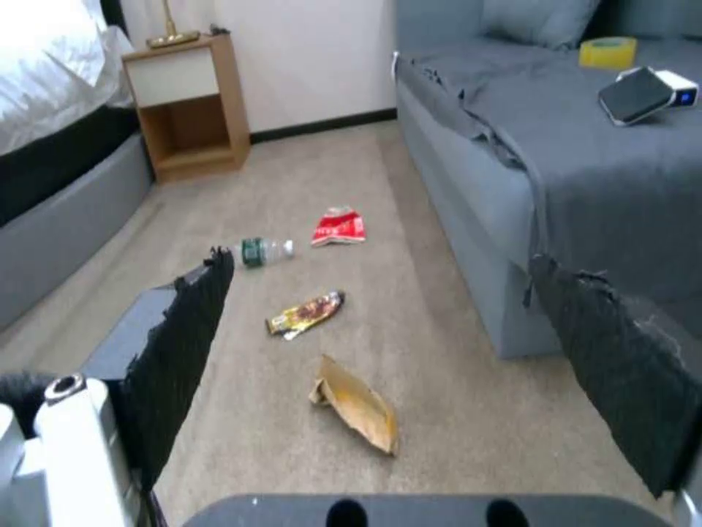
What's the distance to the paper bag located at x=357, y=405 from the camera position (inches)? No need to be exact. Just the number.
25

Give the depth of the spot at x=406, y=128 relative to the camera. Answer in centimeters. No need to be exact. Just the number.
149

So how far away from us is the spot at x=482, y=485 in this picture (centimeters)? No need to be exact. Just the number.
55

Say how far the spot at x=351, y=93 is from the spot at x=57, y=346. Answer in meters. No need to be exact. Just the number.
1.53

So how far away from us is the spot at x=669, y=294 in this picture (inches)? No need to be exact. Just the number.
23

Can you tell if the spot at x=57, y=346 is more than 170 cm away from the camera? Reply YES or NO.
NO.

